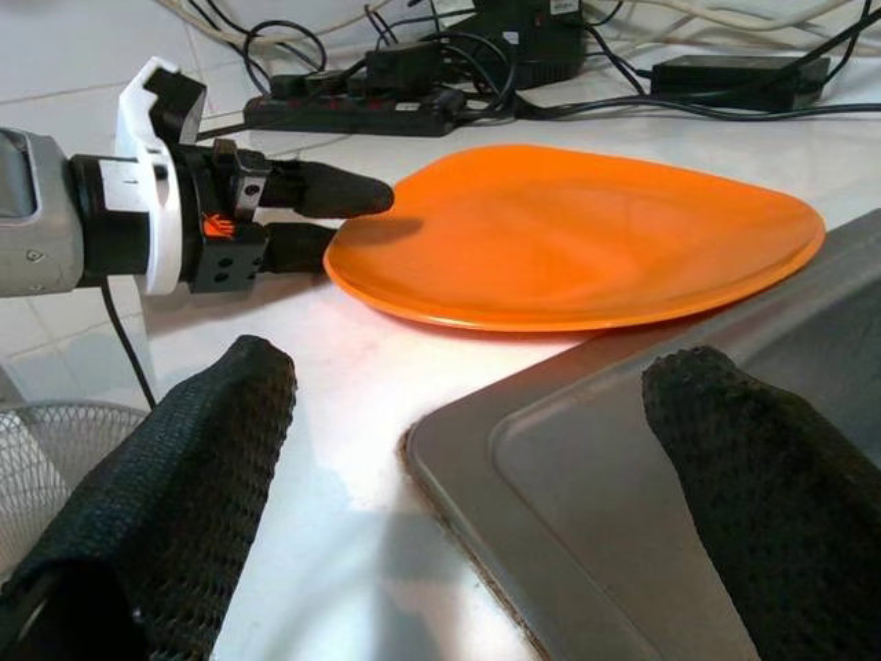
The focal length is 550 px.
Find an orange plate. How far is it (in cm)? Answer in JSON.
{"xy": [500, 237], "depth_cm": 29.7}
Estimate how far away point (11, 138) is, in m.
0.203
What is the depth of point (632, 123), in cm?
47.8
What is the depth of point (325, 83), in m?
0.566
